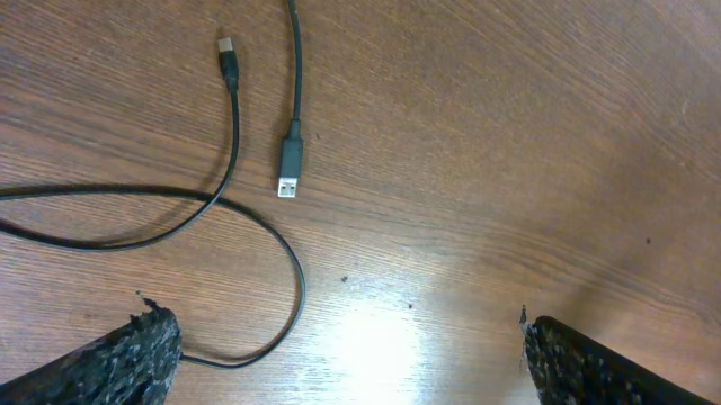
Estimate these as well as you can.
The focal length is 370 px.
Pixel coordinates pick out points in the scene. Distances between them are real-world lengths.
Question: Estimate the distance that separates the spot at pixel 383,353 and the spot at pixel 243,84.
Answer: 23.7 centimetres

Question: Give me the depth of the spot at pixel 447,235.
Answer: 30.7 centimetres

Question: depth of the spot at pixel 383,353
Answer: 31.1 centimetres

